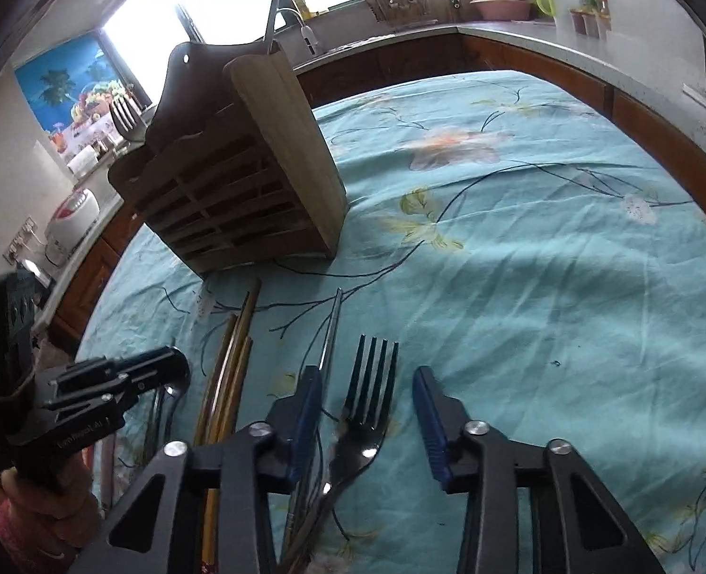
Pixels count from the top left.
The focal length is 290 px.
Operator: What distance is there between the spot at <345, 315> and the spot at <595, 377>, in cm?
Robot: They're about 12.2 centimeters apart.
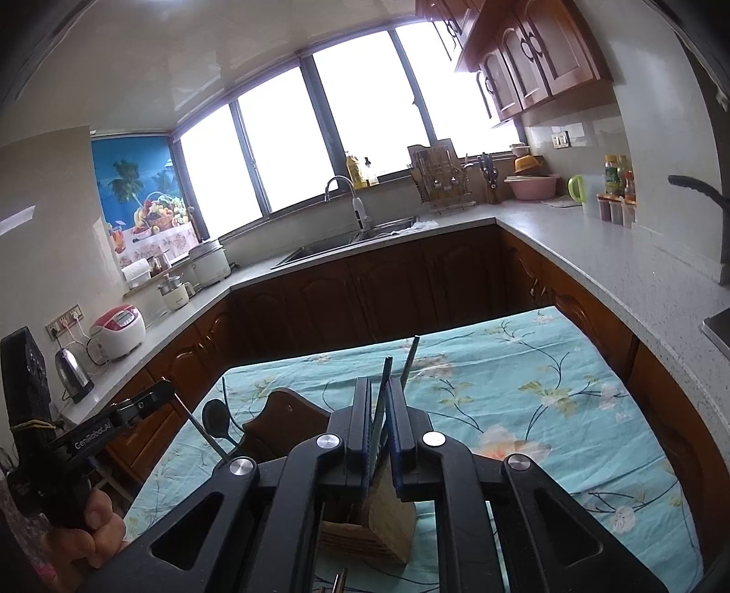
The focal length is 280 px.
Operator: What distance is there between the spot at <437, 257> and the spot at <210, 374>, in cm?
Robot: They're about 115.4 centimeters apart.
